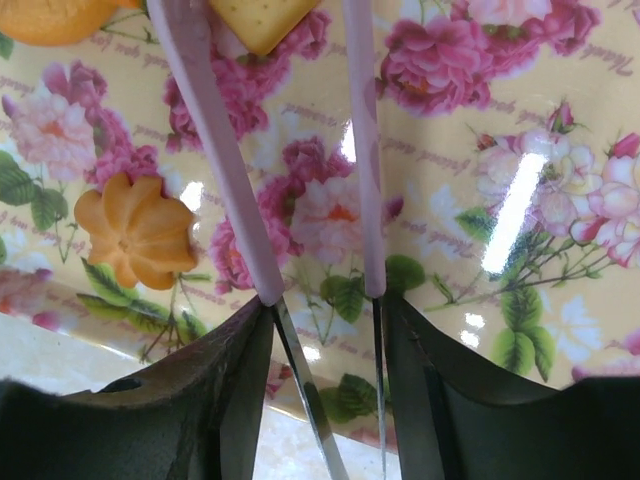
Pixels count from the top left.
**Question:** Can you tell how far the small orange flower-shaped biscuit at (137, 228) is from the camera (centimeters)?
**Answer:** 14.9 cm.

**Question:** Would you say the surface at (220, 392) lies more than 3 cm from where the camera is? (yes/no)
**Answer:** Yes.

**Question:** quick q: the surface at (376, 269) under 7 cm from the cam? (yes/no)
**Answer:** No.

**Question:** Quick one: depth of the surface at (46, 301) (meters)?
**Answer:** 0.172 m.

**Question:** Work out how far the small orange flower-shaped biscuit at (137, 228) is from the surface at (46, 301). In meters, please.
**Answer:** 0.058 m.

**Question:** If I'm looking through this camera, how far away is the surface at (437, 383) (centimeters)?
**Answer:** 7.6 cm.

